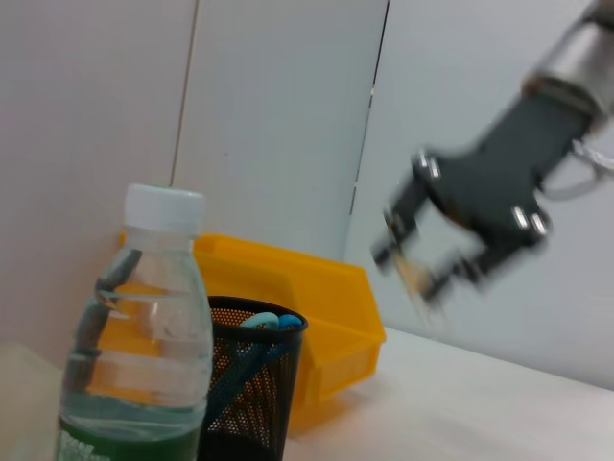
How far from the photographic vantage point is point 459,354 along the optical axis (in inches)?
30.77

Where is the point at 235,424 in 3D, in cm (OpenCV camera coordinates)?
(-3.7, 11.0, 33.5)

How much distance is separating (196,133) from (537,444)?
428mm

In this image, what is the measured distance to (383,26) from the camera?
0.89m

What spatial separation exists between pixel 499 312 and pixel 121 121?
22.25 inches

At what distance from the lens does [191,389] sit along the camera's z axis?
0.784 feet

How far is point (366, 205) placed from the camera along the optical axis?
905 mm

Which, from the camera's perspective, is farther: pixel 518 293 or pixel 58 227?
pixel 518 293

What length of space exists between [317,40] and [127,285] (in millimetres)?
582

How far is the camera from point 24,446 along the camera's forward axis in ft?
1.09

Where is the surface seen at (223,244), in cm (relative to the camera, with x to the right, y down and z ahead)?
(-8.3, 1.3, 62.8)

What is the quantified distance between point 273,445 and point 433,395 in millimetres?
291

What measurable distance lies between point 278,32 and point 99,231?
0.32 meters

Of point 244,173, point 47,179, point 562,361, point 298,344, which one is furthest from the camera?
point 562,361

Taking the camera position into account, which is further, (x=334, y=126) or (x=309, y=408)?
(x=334, y=126)

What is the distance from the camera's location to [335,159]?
84.6 cm

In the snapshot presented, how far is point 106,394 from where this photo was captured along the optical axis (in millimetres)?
227

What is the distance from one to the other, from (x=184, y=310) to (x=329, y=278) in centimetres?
33.7

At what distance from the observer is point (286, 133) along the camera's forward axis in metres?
0.73

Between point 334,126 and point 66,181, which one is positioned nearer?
point 66,181

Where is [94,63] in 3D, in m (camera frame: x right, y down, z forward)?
(-0.165, -0.136, 0.474)

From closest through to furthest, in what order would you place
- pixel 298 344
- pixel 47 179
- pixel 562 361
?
pixel 298 344, pixel 47 179, pixel 562 361

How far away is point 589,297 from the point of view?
2.489 feet
